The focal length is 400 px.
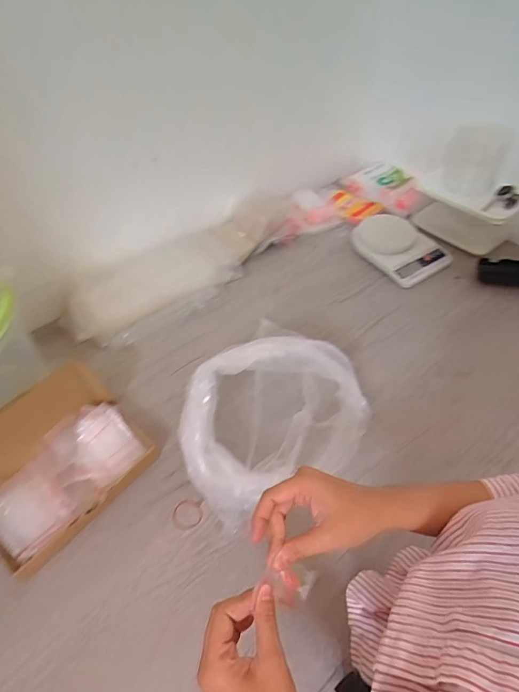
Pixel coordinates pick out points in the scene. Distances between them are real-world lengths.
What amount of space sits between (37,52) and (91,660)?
751 millimetres

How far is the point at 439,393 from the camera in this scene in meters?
0.603

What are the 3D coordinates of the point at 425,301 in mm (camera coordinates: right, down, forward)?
(295, -78, 712)

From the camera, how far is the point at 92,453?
54.0cm

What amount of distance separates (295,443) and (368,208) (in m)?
0.590

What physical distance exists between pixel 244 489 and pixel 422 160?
736 mm

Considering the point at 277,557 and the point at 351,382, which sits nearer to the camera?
the point at 277,557

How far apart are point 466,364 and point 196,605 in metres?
0.512

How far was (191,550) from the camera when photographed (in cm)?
47.8

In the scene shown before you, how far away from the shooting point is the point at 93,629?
1.417 ft

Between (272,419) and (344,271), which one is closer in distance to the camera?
(272,419)

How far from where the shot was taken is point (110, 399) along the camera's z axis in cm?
58.8

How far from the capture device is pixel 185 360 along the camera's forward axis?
0.662 meters

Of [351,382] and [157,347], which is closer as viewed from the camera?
[351,382]

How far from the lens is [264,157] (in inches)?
30.08

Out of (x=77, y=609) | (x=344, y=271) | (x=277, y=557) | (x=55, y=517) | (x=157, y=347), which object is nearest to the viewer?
(x=277, y=557)

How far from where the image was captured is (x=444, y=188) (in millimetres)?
903

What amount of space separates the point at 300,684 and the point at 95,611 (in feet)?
0.759

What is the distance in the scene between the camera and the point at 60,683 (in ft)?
1.311

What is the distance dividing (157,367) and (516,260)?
2.224ft

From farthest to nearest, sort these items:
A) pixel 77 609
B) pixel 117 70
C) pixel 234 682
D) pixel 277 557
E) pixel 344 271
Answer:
pixel 344 271, pixel 117 70, pixel 77 609, pixel 277 557, pixel 234 682

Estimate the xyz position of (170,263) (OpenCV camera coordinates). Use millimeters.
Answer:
(-168, -155, 753)

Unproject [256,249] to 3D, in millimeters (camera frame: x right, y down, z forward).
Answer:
(-6, -196, 811)
